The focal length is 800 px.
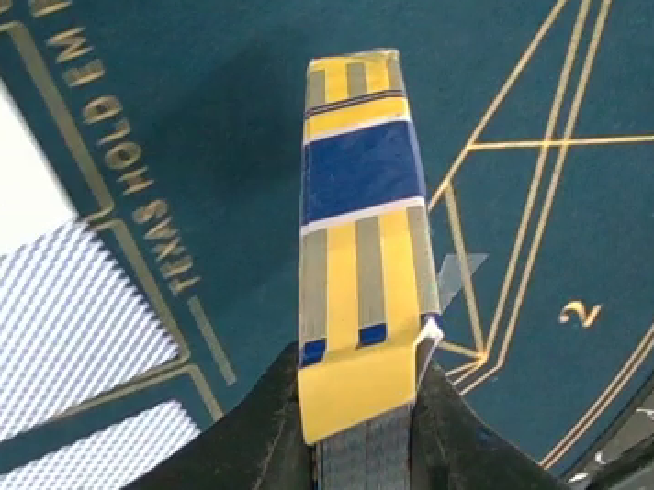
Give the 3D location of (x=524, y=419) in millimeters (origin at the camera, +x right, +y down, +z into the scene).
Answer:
(85, 75, 335)

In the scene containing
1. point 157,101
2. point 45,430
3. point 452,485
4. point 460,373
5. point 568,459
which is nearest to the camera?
point 452,485

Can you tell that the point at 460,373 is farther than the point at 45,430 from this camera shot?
Yes

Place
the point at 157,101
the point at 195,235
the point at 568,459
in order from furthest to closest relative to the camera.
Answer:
the point at 568,459, the point at 195,235, the point at 157,101

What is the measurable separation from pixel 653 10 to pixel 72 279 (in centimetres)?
20.0

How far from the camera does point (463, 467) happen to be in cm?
8.9

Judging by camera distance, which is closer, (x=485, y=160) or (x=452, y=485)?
(x=452, y=485)

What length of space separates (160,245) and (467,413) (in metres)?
0.162

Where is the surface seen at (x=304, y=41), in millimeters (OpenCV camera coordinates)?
(-6, -57, 227)

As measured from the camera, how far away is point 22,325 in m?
0.254

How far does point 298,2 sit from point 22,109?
0.261ft

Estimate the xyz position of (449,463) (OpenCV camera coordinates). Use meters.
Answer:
(0.014, 0.025, 0.091)

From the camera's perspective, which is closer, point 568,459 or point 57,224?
point 57,224

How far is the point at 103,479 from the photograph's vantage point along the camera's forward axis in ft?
0.973

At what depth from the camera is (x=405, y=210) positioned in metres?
0.133

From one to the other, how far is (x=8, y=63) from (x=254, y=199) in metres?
0.078

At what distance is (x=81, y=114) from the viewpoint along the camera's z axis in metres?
0.224

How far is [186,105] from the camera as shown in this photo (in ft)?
0.751

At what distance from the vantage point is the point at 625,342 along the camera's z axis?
325 millimetres

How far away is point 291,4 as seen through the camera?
221 mm

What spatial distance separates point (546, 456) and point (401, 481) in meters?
0.254

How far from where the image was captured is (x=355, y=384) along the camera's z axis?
0.361 ft

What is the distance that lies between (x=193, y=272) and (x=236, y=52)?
73mm
